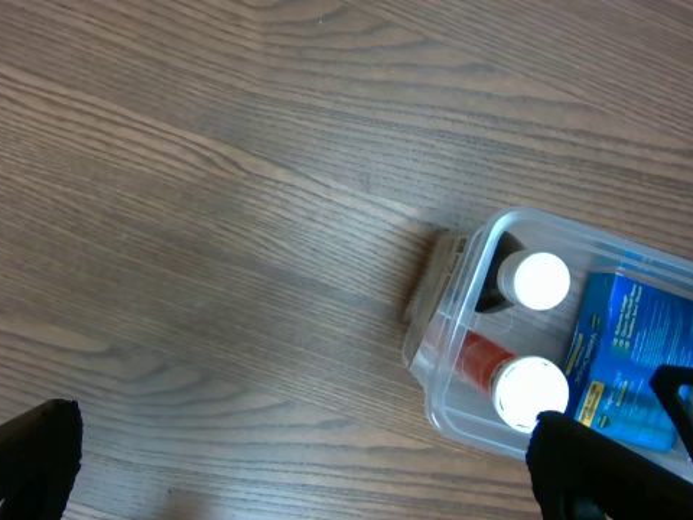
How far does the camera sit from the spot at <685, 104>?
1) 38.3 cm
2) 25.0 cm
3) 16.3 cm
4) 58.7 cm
1
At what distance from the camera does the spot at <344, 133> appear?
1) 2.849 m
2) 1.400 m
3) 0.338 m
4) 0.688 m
3
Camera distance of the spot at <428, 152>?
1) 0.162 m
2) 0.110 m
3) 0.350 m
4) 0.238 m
3
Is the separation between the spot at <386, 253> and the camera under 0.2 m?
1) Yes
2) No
2
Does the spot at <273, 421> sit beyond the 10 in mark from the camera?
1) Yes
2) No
1
